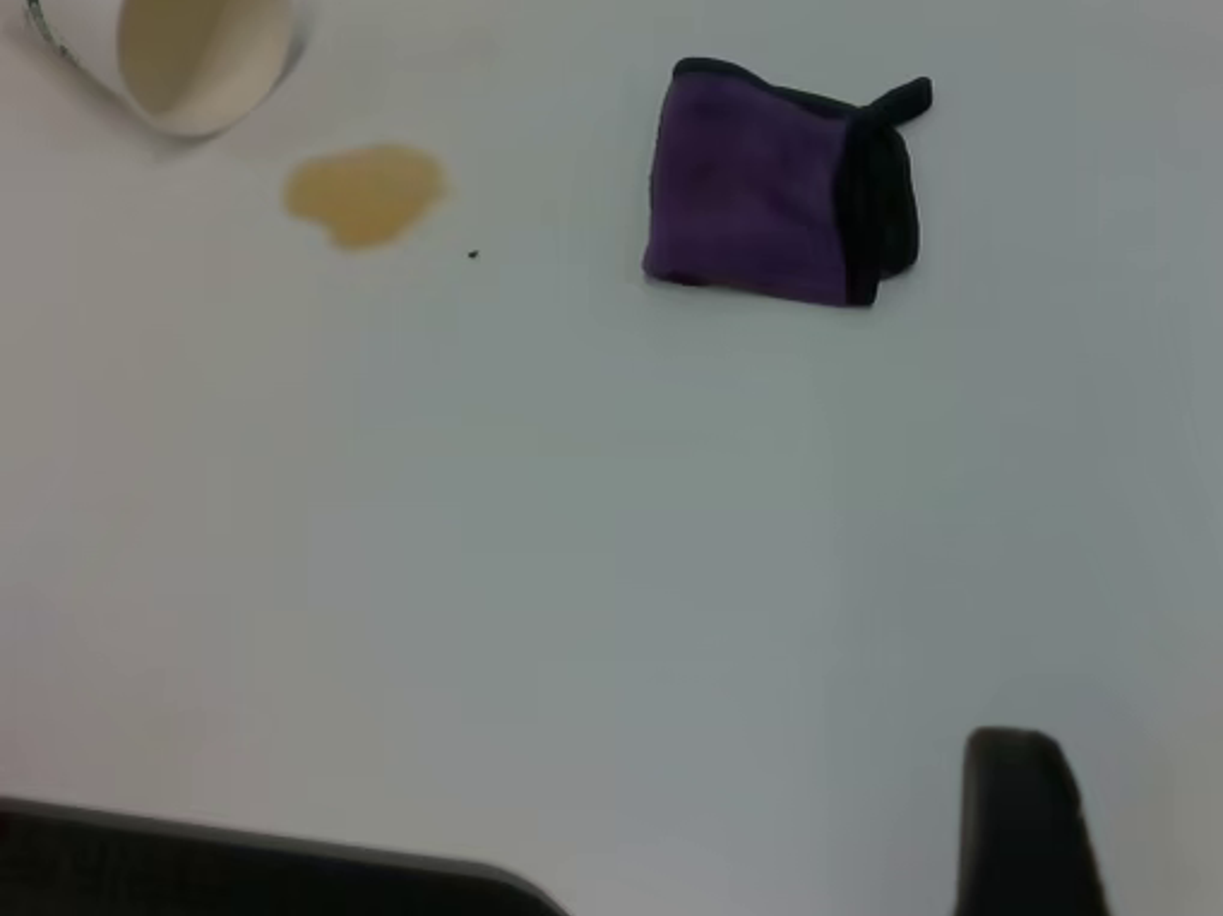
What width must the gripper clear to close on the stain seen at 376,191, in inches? 2.5 in.
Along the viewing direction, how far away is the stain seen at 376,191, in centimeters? 61.6 cm.
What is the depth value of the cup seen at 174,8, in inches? 24.3 in.
